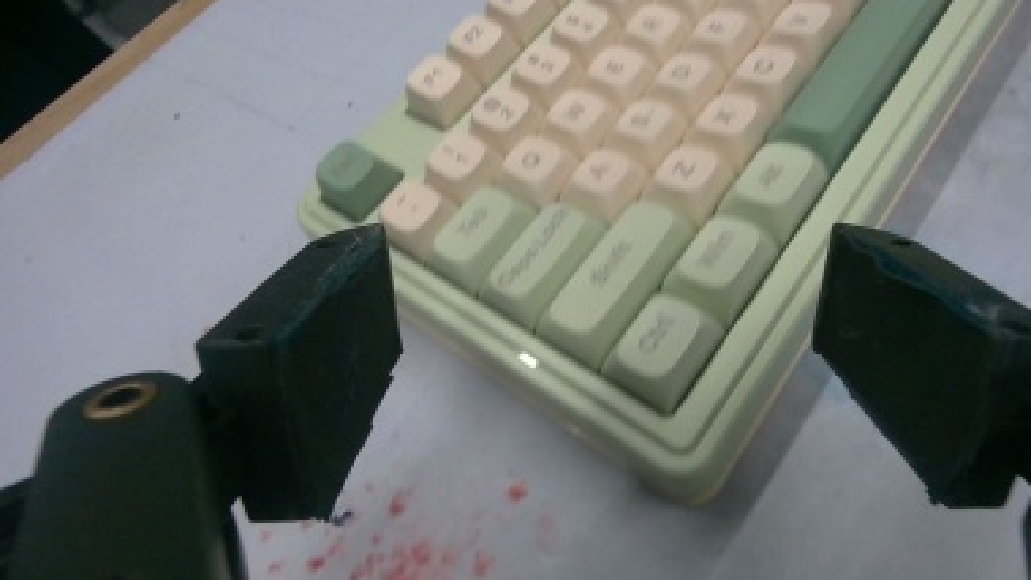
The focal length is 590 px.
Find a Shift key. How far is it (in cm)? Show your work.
Location: (610, 287)
Edge pixels: (564, 349), (666, 211)
Size in pixels = sqrt((666 - 564)**2 + (349 - 211)**2) = 172 px
Real size ~ 3.9 cm
Depth = focal length * real size / size in pixels = 590 * 3.9 / 172 = 13.4 cm
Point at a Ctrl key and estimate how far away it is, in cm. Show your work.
Location: (667, 347)
Edge pixels: (636, 392), (693, 306)
Size in pixels = sqrt((693 - 636)**2 + (392 - 306)**2) = 103 px
Real size ~ 2.1 cm
Depth = focal length * real size / size in pixels = 590 * 2.1 / 103 = 12.0 cm
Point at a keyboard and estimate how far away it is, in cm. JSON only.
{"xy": [618, 159], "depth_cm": 14.8}
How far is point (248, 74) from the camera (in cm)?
28.6
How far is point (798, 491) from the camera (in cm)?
12.6
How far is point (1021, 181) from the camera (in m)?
0.147
